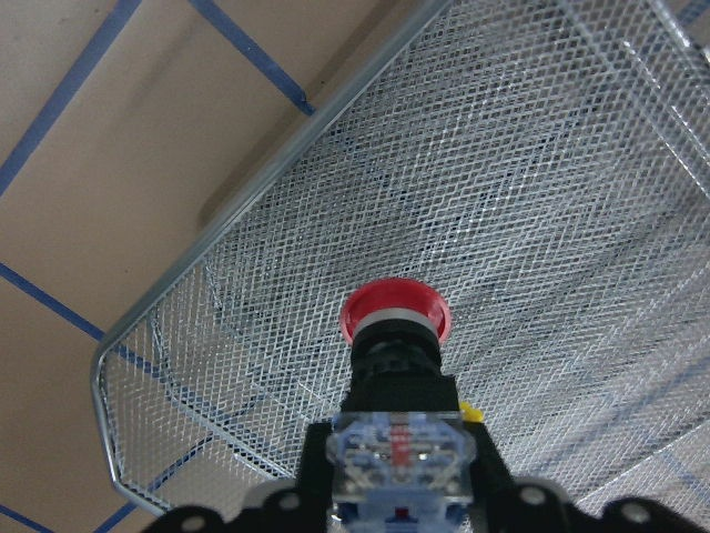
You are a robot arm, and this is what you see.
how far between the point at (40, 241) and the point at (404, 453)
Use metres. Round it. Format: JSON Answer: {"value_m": 0.33}
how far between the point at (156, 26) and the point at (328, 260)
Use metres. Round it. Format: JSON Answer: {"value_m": 0.17}
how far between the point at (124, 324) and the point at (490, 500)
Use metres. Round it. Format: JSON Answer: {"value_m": 0.15}
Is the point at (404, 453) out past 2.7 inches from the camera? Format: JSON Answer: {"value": true}
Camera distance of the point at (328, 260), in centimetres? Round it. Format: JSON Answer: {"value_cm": 32}
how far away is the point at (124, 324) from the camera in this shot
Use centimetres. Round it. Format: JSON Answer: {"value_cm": 20}
